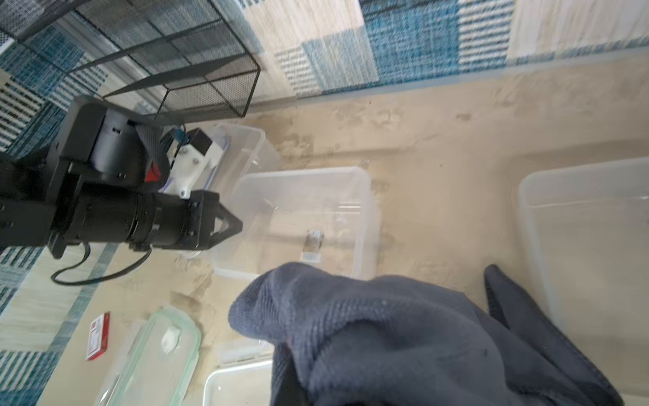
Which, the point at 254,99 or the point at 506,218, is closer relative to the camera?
the point at 506,218

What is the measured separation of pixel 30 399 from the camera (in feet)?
1.965

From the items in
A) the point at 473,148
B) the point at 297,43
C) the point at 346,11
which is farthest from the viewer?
the point at 297,43

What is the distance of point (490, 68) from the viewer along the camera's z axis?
0.485m

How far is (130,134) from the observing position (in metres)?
0.243

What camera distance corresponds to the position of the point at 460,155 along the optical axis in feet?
1.380

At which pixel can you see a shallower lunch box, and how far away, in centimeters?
[617,268], 30.4 centimeters

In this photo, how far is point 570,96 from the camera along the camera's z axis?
393 millimetres

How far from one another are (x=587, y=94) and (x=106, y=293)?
95.9 centimetres

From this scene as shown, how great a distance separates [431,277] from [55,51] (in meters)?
0.909

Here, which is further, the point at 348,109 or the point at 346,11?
the point at 348,109

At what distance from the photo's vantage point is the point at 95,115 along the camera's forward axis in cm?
22.4

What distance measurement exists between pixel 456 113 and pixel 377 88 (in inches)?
7.31

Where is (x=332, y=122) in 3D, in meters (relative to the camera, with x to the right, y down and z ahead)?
(0.015, -0.161, 0.569)

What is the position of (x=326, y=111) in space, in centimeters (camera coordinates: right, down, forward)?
(0.3, -19.0, 59.2)

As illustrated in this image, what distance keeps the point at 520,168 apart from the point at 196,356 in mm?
559

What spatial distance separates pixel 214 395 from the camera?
409mm

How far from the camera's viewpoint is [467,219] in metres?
0.376
